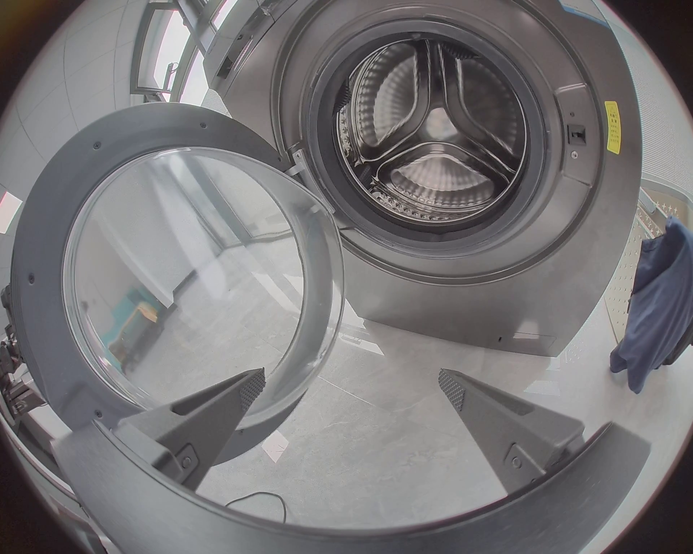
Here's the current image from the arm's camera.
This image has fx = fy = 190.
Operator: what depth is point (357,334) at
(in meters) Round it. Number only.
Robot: 0.61
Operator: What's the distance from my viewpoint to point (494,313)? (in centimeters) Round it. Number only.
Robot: 30
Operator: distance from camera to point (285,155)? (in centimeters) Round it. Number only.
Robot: 29
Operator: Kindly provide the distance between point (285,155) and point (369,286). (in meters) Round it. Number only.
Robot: 0.34
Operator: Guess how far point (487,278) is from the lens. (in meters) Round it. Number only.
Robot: 0.26
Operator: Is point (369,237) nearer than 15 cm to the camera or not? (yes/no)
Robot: no
